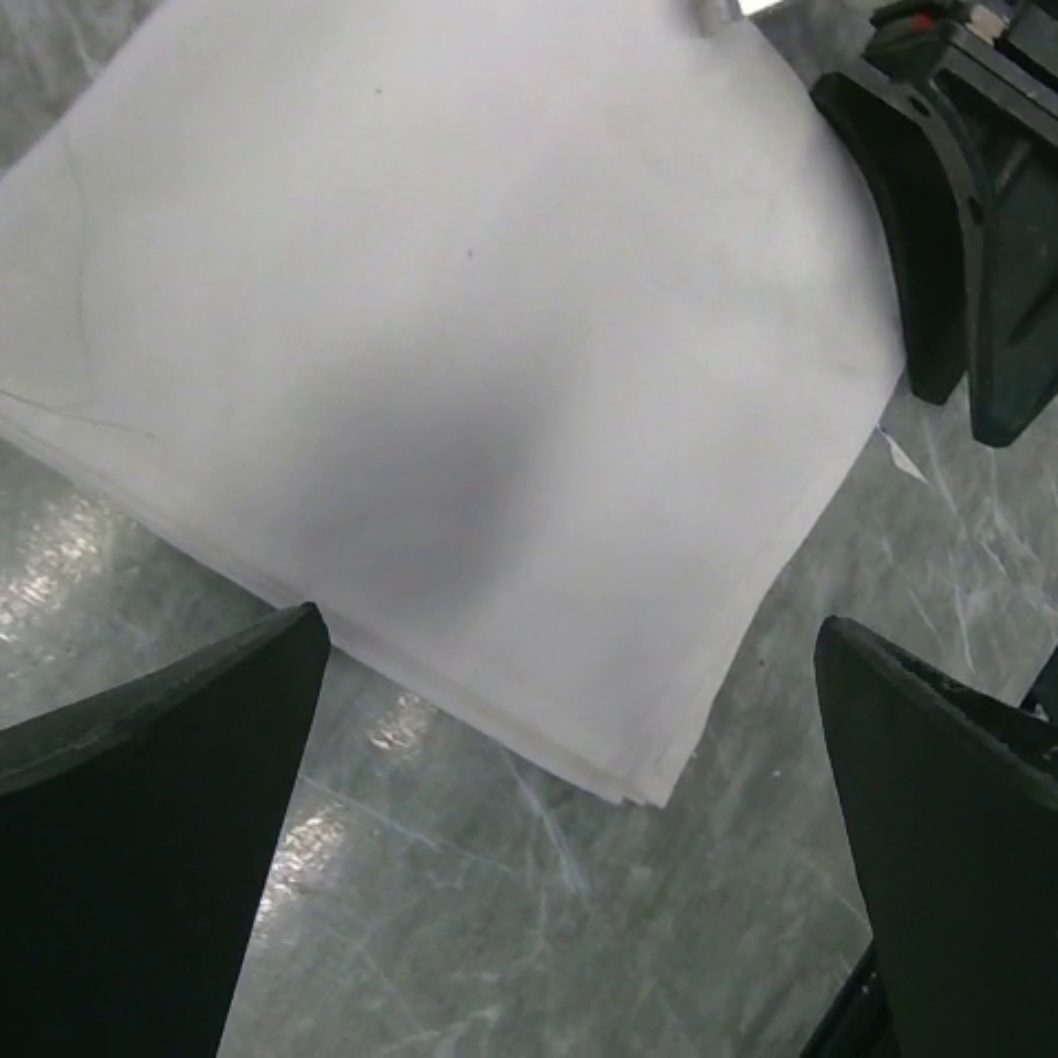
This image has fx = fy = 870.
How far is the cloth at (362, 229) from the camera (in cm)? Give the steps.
Physical span ≈ 25.1 cm
Edges: (102, 77), (826, 502)
Span in the image = √((826 - 102)² + (502 - 77)²) = 840 px
Distance = focal length × physical span / span in the image = 870 × 25.1 / 840 = 26.0 cm
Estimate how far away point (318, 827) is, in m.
0.250
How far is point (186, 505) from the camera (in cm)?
23.4
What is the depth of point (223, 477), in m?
0.237
